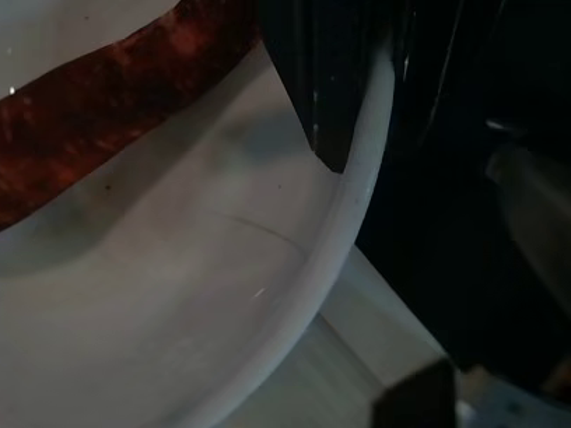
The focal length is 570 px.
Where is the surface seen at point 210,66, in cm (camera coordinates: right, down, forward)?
(-1.6, -3.2, 12.4)

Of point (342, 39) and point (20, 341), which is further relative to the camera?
point (20, 341)

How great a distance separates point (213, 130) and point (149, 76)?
0.076 ft

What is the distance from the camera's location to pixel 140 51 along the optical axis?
127mm

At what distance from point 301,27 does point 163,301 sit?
91mm

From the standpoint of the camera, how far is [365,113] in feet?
0.250

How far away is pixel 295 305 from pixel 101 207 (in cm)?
9.4

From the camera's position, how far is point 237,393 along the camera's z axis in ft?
0.280

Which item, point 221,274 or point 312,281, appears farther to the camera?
point 221,274

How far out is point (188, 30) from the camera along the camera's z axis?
0.398 ft

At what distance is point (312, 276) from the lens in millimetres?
81

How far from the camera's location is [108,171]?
15.7cm

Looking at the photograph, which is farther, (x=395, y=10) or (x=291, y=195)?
(x=291, y=195)

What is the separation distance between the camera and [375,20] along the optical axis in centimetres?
7.1

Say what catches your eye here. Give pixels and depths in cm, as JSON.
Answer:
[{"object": "sausage", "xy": [53, 154], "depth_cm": 13.7}, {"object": "bowl", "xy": [136, 302], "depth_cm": 14.3}]

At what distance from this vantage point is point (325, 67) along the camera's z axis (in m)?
0.071

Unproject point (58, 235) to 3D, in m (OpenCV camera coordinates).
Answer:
(-0.063, 0.006, 0.159)

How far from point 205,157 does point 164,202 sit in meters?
0.018
